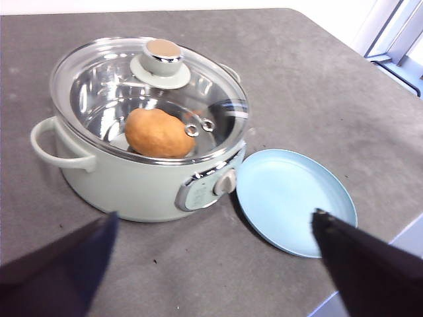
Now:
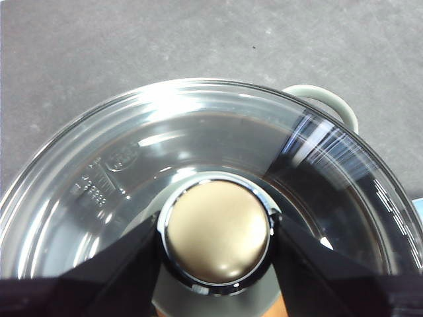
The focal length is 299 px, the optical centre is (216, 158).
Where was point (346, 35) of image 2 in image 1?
[264, 80]
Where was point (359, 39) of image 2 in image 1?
[271, 84]
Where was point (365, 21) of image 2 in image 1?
[277, 77]
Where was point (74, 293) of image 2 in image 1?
on the gripper
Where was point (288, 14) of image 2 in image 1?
[232, 63]
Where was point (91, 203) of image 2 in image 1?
[105, 74]
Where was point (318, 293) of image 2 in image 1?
on the gripper
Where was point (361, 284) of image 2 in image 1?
on the gripper
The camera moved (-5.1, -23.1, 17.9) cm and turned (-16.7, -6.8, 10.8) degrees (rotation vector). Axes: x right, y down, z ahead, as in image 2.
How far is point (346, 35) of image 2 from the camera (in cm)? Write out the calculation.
Match in image 1: (264, 80)
Lens distortion: small
Without the rotation = (264, 80) rotated by (16.7, 6.8, -10.8) degrees = (283, -40)
Parallax in y = -40 - 35 = -75 px
Pixels from centre = -40 - 158 = -198 px
Depth = (focal length * move down - pixels from centre * move ahead) / parallax = (299 * (-23.1) - (-198) * 17.9) / (-75) = (-6906.9 - (-3544.2)) / (-75) = -3362.7 / (-75) = 44.8 cm
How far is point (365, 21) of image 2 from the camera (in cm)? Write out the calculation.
Match in image 1: (277, 77)
Lens distortion: small
Without the rotation = (277, 77) rotated by (16.7, 6.8, -10.8) degrees = (298, -48)
Parallax in y = -48 - 21 = -69 px
Pixels from centre = -48 - 158 = -206 px
Depth = (focal length * move down - pixels from centre * move ahead) / parallax = (299 * (-23.1) - (-206) * 17.9) / (-69) = (-6906.9 - (-3687.4)) / (-69) = -3219.5 / (-69) = 46.7 cm
